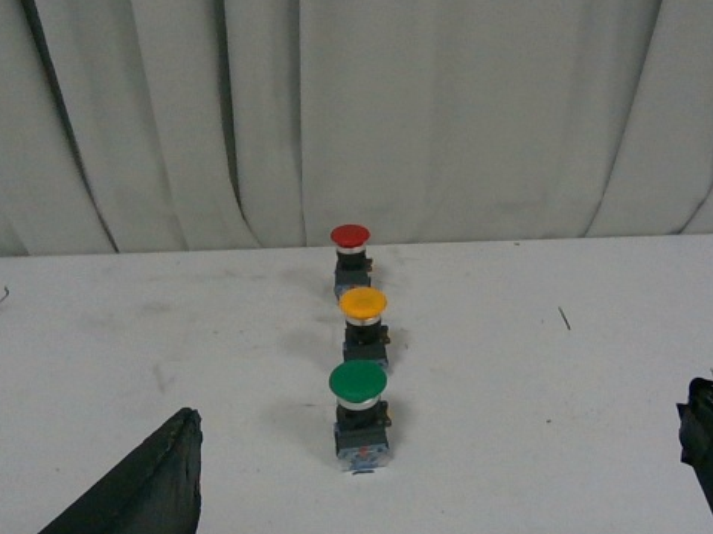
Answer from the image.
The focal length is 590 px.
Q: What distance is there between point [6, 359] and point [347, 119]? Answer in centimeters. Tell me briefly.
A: The segment joining point [6, 359] and point [347, 119] has a length of 39.9 cm.
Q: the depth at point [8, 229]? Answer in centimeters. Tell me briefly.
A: The z-distance from the camera to point [8, 229] is 70.9 cm.
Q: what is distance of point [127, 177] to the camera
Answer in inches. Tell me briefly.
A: From where the picture was taken, point [127, 177] is about 25.8 in away.
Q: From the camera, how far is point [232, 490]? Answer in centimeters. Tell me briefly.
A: Seen from the camera, point [232, 490] lies at a depth of 41.2 cm.
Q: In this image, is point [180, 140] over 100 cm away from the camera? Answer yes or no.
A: no
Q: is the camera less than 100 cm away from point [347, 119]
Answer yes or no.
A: yes
